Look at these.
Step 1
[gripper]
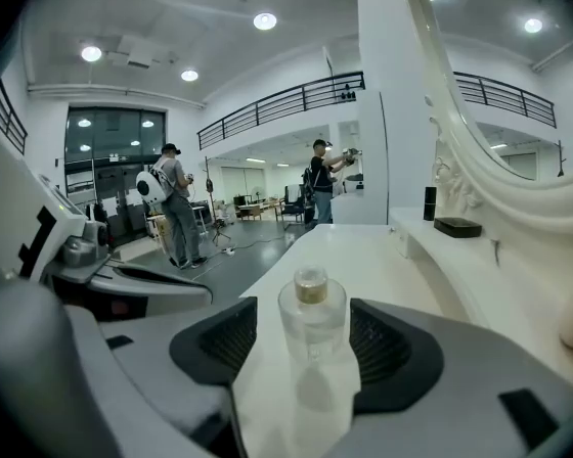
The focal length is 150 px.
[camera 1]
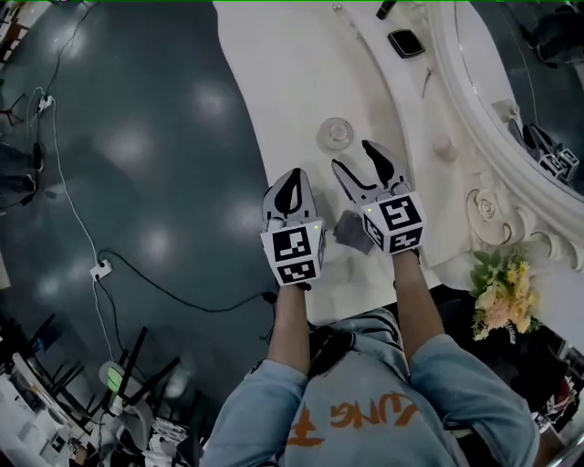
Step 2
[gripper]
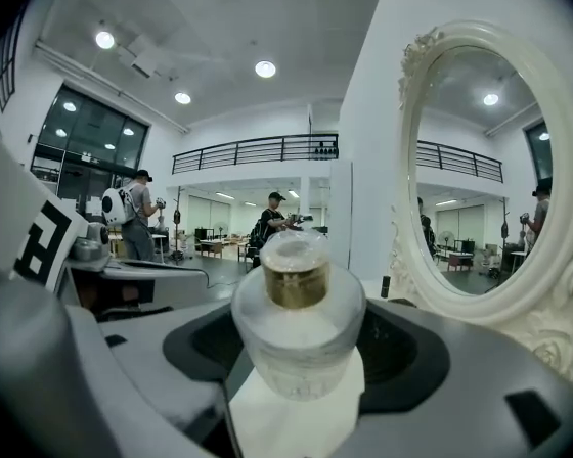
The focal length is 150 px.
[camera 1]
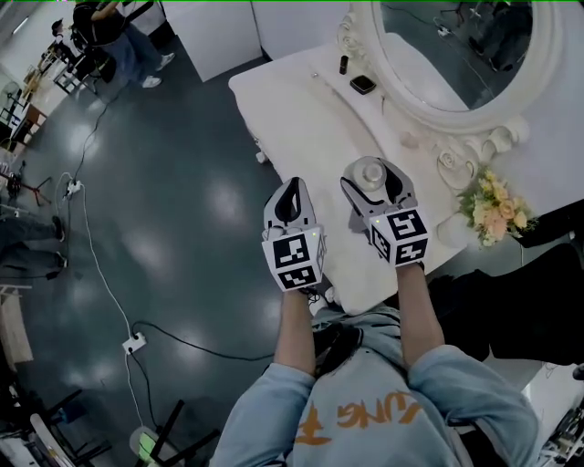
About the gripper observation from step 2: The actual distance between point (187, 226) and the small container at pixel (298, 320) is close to 20.1 ft.
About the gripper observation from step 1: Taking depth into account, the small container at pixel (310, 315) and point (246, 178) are 19.5 ft apart.
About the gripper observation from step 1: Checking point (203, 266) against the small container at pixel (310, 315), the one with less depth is the small container at pixel (310, 315).
